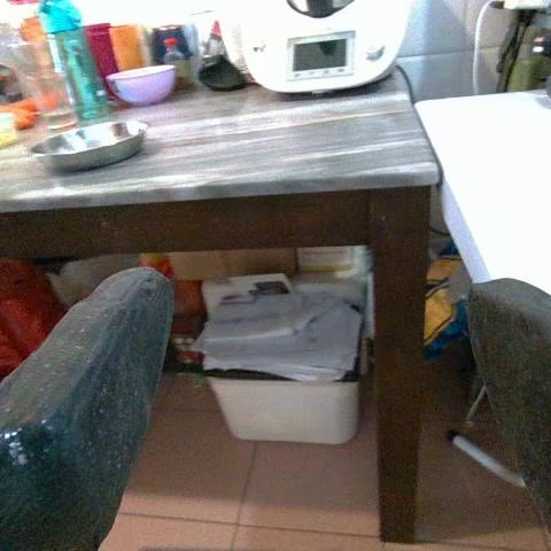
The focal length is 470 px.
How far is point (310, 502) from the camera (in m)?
0.917
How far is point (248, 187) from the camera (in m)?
0.462
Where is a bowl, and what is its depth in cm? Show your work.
Pixel: (145, 85)
Edges: (114, 91), (175, 80)
Apparent size = √((175 − 114)² + (91 − 80)²) = 62 px
Actual size ≈ 12.3 cm
Depth = focal length × actual size ÷ apparent size = 470 × 12.3 ÷ 62 = 93.2 cm
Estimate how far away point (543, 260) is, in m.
0.282
